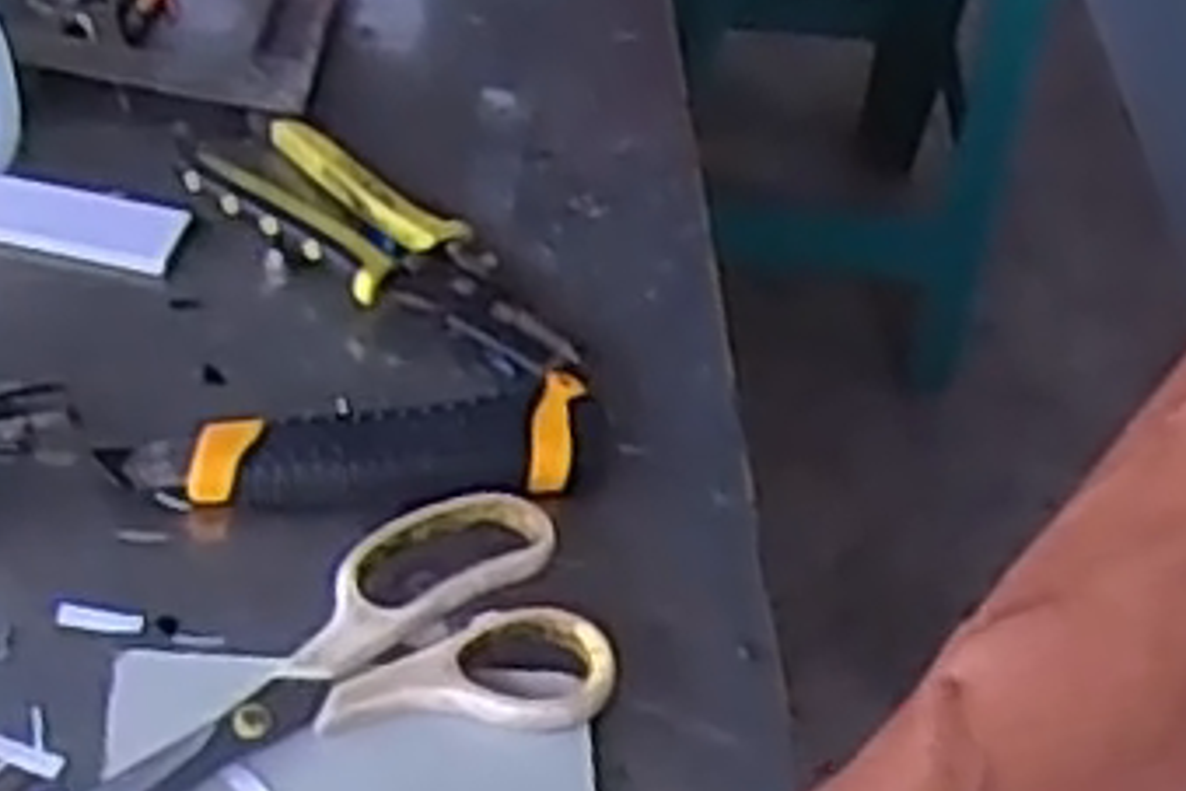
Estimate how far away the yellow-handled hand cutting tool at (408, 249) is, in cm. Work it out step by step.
Edge pixels: (218, 145), (586, 379)
Actual size across the line of sight ≈ 15.5 cm
Size in the image = √((586 - 218)² + (379 - 145)²) = 436 px
Focal length ≈ 1960 px
Depth = focal length · actual size / size in the image = 1960 · 15.5 / 436 = 69.7 cm
